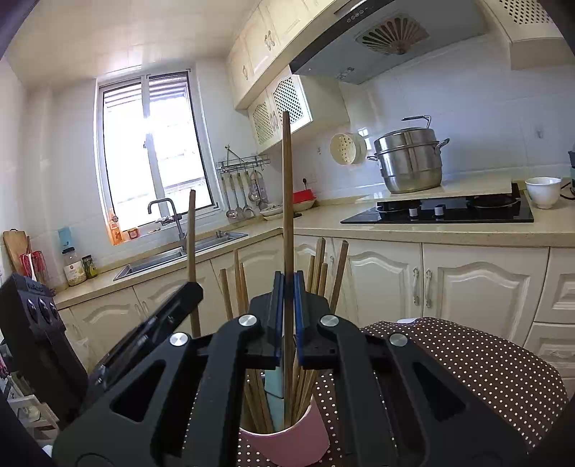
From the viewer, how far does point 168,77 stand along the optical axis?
56.25 inches

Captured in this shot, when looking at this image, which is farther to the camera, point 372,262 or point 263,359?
point 372,262

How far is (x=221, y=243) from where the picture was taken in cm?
113.6

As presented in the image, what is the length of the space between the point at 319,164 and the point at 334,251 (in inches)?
36.21

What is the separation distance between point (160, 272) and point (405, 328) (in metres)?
0.978

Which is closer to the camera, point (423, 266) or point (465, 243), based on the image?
point (465, 243)

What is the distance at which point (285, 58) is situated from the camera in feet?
3.409

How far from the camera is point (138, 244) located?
1280 millimetres

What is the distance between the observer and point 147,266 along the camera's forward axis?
1.006m

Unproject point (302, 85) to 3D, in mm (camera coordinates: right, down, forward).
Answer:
(79, -783, 1093)

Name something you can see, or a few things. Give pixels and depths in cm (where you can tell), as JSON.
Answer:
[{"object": "pink cup", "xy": [288, 444]}, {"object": "black glass stove", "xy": [442, 212]}, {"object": "pale stone bench", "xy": [431, 232], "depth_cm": 52.7}, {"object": "shiny metal sink", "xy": [180, 253]}, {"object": "bent tap", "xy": [178, 226], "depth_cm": 131.4}]

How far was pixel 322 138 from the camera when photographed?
1528 mm

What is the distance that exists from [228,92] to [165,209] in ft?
3.546

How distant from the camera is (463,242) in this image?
44.4 cm

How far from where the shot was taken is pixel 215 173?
158.1 cm

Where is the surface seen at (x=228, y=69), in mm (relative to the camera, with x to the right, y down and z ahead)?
(-513, -1322, 1526)

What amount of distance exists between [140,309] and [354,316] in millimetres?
1006

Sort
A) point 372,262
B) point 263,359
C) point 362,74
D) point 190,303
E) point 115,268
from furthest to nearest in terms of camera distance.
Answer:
point 115,268 > point 362,74 > point 372,262 > point 190,303 > point 263,359
